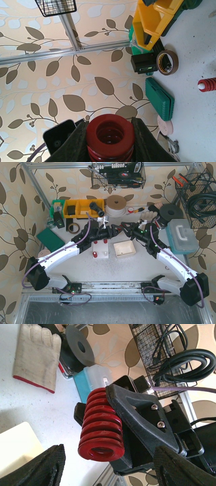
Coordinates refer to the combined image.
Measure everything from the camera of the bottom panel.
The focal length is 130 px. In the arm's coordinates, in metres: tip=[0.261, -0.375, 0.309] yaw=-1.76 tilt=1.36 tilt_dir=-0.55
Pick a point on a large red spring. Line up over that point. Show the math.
Large red spring: pixel (101, 421)
Going straight down, the gripper lands at: (111, 452)
Error right in the picture ≈ -0.020 m
Error up in the picture ≈ 0.013 m
Picture right, in the arm's axes = (cos(yaw), sin(yaw)) = (cos(-1.76), sin(-1.76)) = (-0.188, -0.982)
Picture up, in the arm's axes = (-sin(yaw), cos(yaw)) = (0.982, -0.188)
Move = error right × picture right + error up × picture up = -0.020 × (-0.188, -0.982) + 0.013 × (0.982, -0.188) = (0.017, 0.017) m
New position = tip + move = (0.261, -0.375) + (0.017, 0.017) = (0.278, -0.358) m
Length of the move = √(0.017² + 0.017²) = 0.024 m
Already lined up (within 0.02 m)? 0.024 ≥ 0.02, so no
